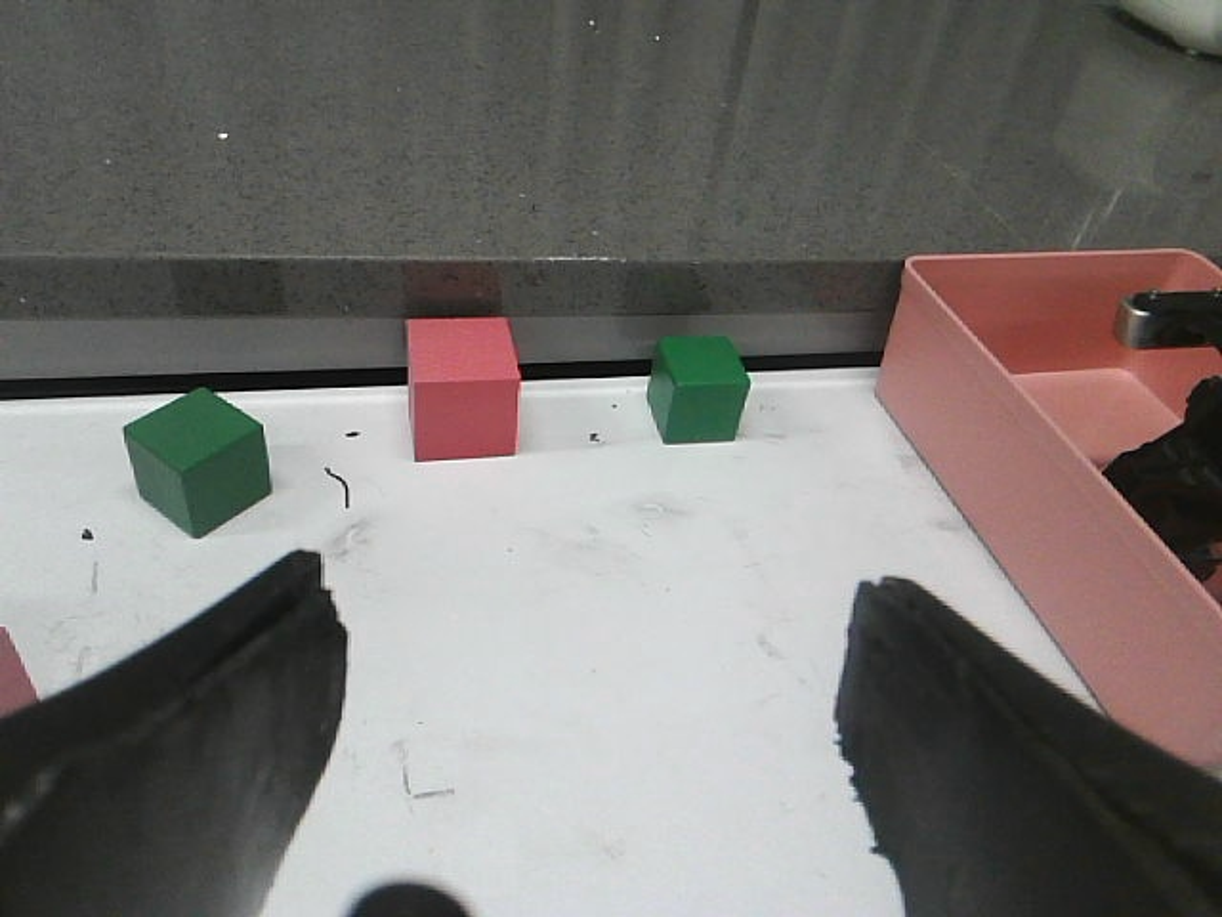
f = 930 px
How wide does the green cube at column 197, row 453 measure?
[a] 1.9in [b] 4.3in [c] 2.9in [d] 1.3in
[c] 2.9in
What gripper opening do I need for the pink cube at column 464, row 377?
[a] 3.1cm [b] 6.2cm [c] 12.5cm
[b] 6.2cm
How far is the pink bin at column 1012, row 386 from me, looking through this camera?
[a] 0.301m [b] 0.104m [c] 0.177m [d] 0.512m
[d] 0.512m
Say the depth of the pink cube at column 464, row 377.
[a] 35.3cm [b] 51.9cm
[b] 51.9cm
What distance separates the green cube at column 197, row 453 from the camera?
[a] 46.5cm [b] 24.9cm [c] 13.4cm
[a] 46.5cm
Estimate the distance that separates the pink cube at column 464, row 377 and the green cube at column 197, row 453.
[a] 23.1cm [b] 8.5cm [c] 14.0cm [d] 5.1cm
[c] 14.0cm
